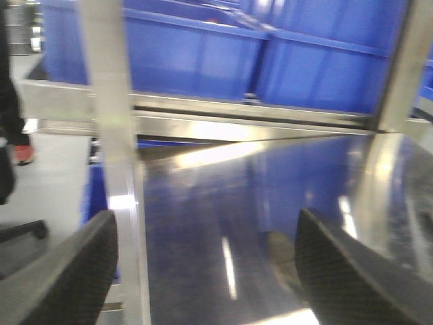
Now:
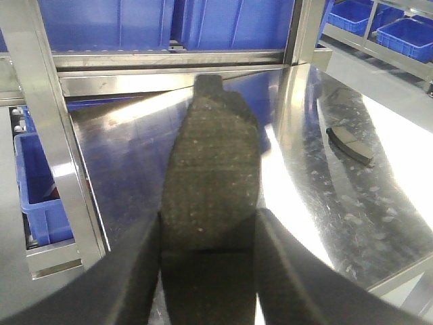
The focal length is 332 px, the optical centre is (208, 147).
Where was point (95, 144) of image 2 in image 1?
[155, 185]
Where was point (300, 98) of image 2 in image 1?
[387, 170]
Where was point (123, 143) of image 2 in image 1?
[183, 189]
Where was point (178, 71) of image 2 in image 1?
[250, 123]
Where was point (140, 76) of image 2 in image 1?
[212, 123]
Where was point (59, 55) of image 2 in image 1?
[137, 94]
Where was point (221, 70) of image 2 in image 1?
[297, 127]
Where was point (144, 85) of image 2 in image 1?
[214, 133]
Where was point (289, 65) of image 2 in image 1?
[376, 132]
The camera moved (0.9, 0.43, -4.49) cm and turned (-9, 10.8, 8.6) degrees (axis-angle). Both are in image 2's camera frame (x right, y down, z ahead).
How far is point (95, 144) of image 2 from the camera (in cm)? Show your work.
In image 1: (155, 185)
Lens distortion: small
Corrected for the turn = (155, 185) rotated by (9, -10.8, -8.6) degrees = (92, 146)
Disparity in x = 92 - 95 = -3 px, too small to triangulate
Depth by eye ≈ 57.4 cm
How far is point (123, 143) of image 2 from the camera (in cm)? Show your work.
In image 1: (183, 189)
Lens distortion: small
Corrected for the turn = (183, 189) rotated by (9, -10.8, -8.6) degrees = (122, 145)
Disparity in y = 145 - 143 = 2 px, too small to triangulate
Depth by eye ≈ 58.0 cm
